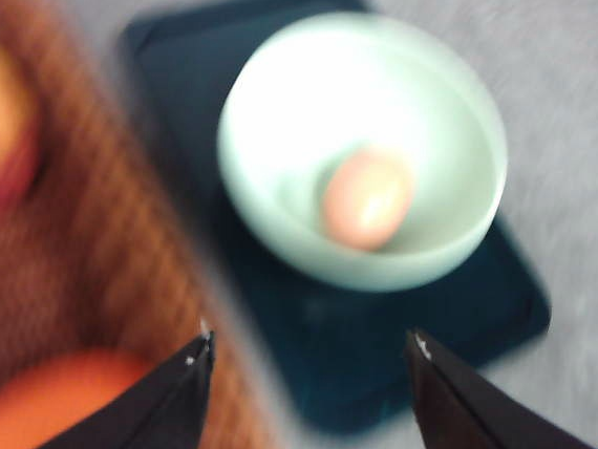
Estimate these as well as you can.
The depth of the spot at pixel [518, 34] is 35 centimeters.
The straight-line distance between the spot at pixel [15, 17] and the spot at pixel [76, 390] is 16 centimeters.
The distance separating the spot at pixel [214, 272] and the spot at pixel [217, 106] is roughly 10 centimeters.
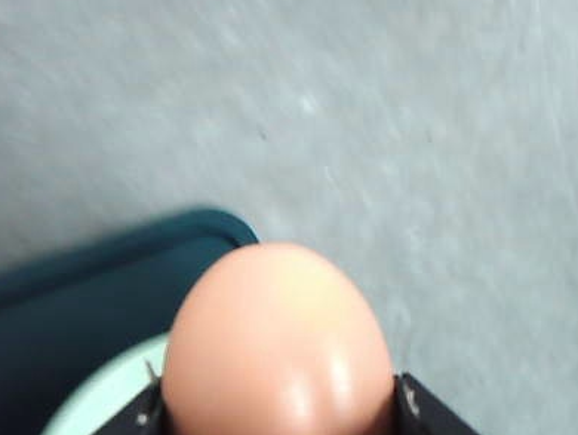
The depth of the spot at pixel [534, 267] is 39 centimeters.
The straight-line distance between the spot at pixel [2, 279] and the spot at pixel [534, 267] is 29 centimeters.
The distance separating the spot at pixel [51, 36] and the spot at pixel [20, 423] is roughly 21 centimeters.
